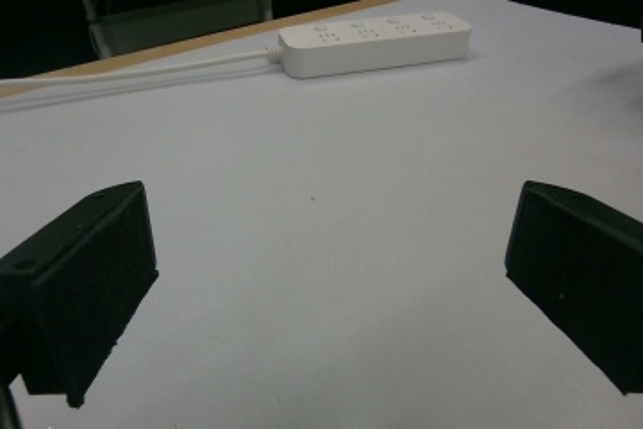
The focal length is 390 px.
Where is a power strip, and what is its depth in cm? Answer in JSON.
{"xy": [345, 47], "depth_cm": 38.4}
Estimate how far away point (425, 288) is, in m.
0.20
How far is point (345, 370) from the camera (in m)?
0.17
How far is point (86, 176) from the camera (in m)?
0.29
